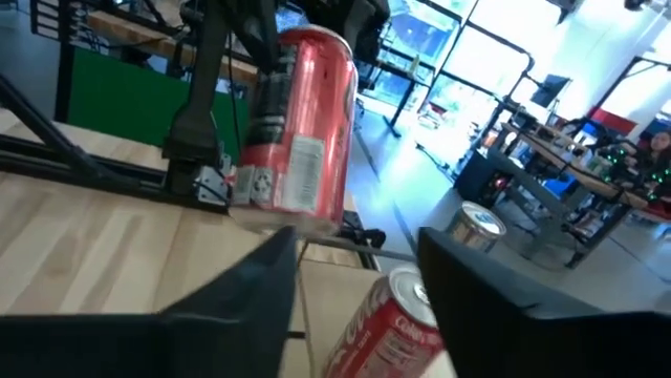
Could you estimate how far pixel (571, 160) is from the camera?
=> 9.7 ft
What's the z-distance of pixel (421, 18) from the camera?
=> 13.7 ft
distance from camera to pixel (404, 104)?
=> 15.1 ft
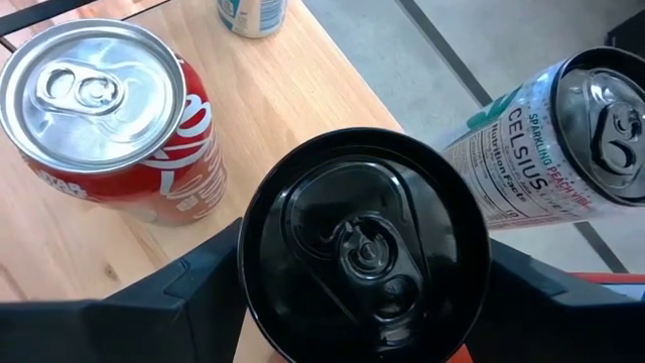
Could you estimate how far pixel (20, 50) is from the camera?
=> 0.3 ft
What's the z-distance of pixel (553, 248) from the camera?
=> 4.7 ft
distance from camera to pixel (333, 288)?
=> 0.2 ft
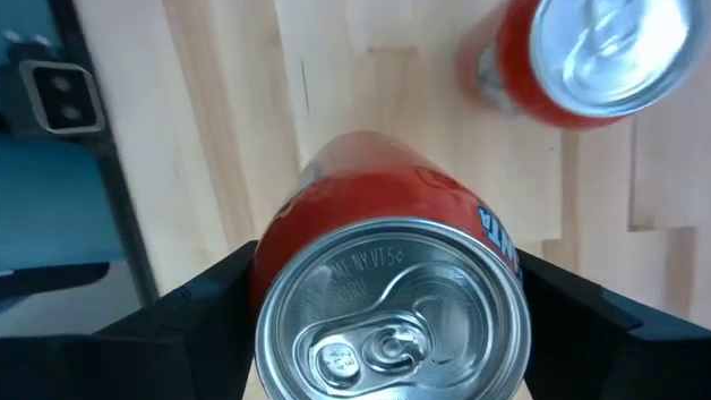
Could you estimate how far pixel (345, 54) is from the camera?
=> 0.8 ft
What's the z-distance of pixel (62, 91) from the camera?
=> 0.8 ft
distance from camera to pixel (203, 39)?
=> 0.8 ft
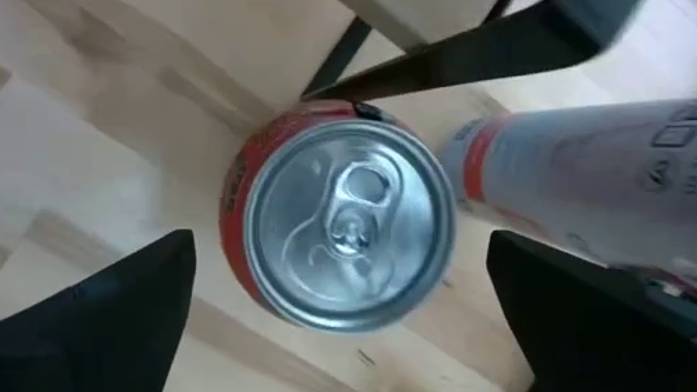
Could you estimate how far pixel (79, 162) is from the camera?
=> 0.7 ft
What's the z-distance of pixel (108, 238) from the camera?
=> 0.7 ft
distance from camera to pixel (251, 345)?
=> 0.8 ft
